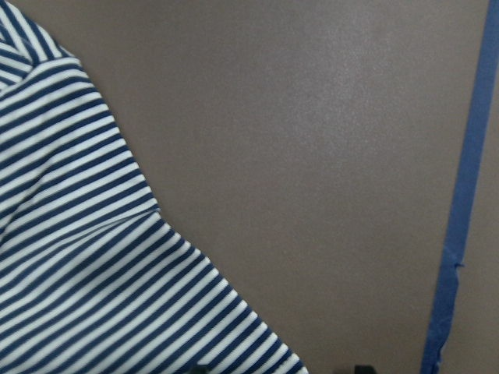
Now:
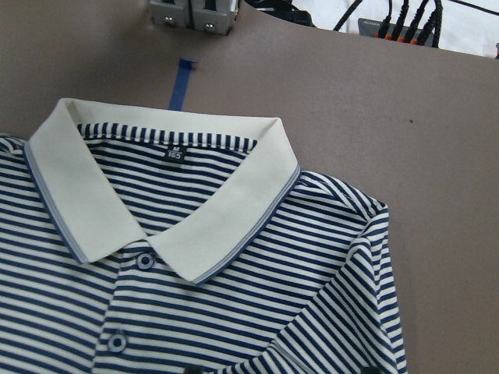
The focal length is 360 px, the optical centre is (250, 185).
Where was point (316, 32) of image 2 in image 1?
out of view
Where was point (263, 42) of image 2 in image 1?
out of view
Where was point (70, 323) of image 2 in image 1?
out of view
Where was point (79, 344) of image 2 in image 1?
out of view
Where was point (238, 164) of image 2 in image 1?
out of view
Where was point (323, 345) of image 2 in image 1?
out of view
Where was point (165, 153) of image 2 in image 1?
out of view
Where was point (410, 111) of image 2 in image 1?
out of view
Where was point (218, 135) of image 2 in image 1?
out of view
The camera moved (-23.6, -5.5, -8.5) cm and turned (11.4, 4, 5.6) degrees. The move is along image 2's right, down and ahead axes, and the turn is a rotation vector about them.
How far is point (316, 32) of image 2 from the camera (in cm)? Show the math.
Same point in image 1: out of view, so can't triangulate
Depth ≈ 30.9 cm
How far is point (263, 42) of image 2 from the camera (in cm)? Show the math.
Same point in image 1: out of view, so can't triangulate
Depth ≈ 30.0 cm
